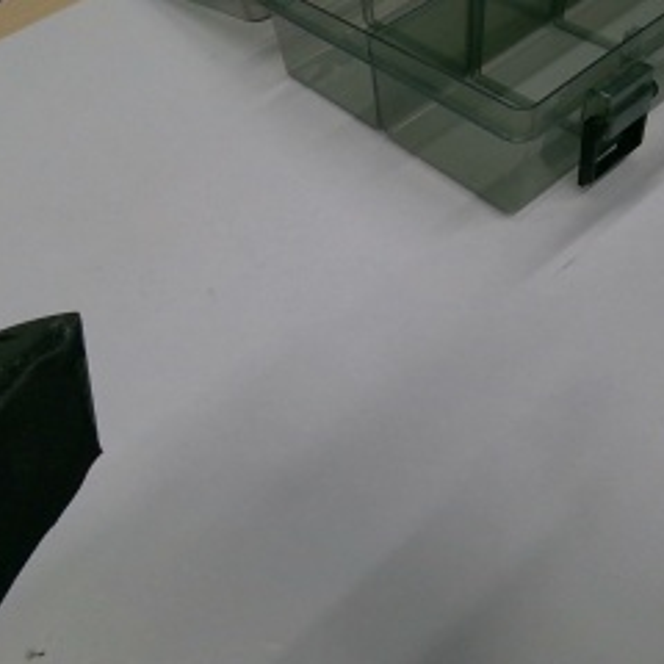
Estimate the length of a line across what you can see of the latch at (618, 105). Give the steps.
Actual span ≈ 3.5 cm
Edges: (596, 178), (631, 64)
Apparent span = √((631 - 596)² + (178 - 64)²) = 119 px
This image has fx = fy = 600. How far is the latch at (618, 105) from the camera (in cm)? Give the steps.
Depth = focal length · actual span / apparent span = 600 · 3.5 / 119 = 17.6 cm
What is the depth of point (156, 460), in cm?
16.4
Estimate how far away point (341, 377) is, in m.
0.171
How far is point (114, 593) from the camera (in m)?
0.145
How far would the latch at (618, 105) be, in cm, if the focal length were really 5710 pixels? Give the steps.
Depth = focal length · actual span / apparent span = 5710 · 3.5 / 119 = 167.9 cm
